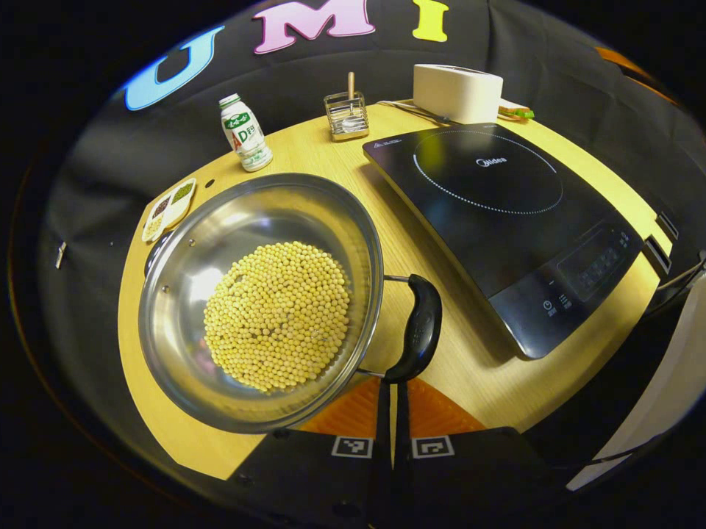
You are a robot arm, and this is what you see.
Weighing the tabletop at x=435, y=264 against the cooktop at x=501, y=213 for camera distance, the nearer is the cooktop.
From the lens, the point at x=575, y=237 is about 15.4 cm away.
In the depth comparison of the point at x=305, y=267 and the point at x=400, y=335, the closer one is the point at x=400, y=335.
